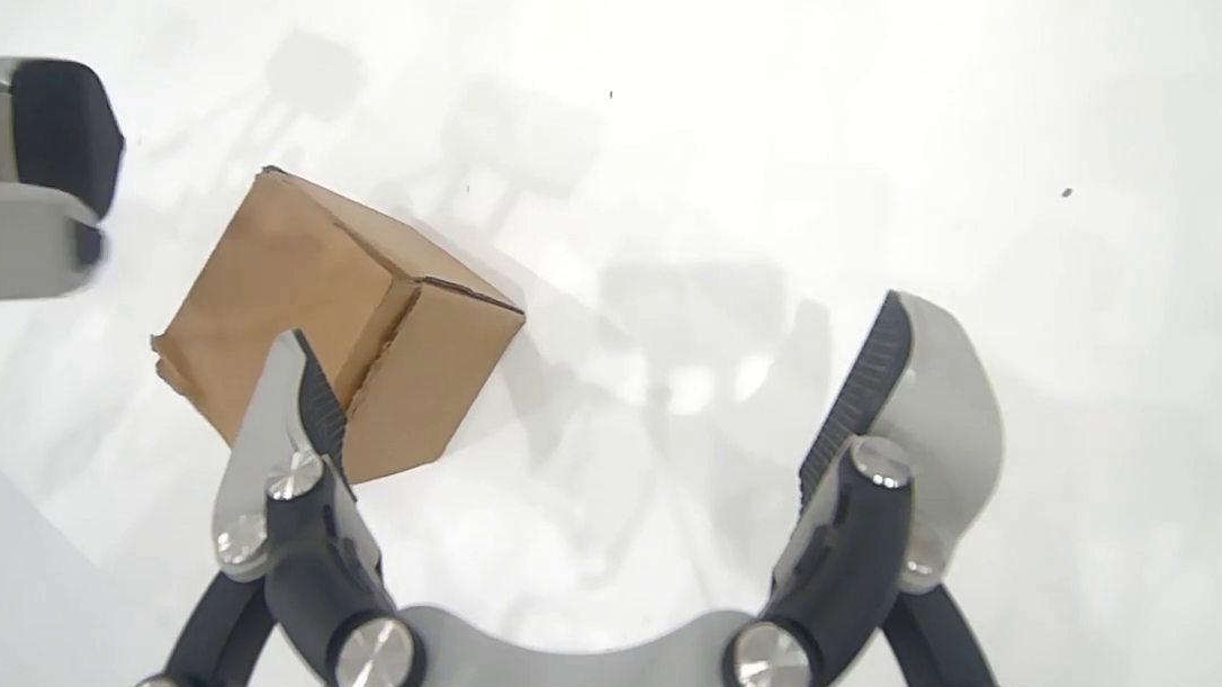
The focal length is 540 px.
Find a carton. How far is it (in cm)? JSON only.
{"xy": [326, 324], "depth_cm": 15.8}
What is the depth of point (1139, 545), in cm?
16.3
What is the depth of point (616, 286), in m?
0.225
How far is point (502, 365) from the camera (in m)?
0.234
